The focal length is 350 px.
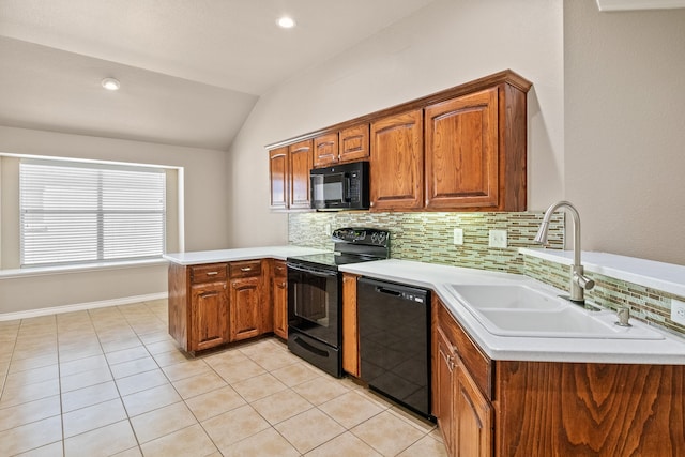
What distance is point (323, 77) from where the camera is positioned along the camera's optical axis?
3803 mm

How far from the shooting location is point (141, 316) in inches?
178

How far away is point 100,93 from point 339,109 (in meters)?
2.83

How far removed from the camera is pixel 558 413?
111 cm

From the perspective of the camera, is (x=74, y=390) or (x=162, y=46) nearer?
(x=74, y=390)

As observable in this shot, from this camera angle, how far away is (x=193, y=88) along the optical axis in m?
4.32

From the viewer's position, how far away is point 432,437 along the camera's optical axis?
2061mm

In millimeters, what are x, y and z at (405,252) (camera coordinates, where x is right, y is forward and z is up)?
(544, 3008, -204)

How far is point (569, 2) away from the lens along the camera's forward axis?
202 centimetres

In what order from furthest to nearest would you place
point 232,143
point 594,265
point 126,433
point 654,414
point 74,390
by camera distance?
point 232,143
point 74,390
point 126,433
point 594,265
point 654,414

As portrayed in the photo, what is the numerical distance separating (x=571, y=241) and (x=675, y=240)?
1.50ft

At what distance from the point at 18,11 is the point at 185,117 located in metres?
2.05

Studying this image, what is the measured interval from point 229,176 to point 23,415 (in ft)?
13.5

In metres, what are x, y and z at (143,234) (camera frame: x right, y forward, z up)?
(-3.11, 5.43, -0.10)

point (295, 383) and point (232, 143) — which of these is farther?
point (232, 143)

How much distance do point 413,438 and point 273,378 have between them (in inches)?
49.4

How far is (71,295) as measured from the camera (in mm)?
4672

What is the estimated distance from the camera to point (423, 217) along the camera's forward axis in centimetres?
284

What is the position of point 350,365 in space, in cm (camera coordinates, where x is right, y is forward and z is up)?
(6, 271, -107)

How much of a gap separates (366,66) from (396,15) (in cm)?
51

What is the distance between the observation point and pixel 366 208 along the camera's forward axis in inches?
113

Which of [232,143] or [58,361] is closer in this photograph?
[58,361]

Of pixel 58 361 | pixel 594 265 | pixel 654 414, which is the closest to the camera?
pixel 654 414
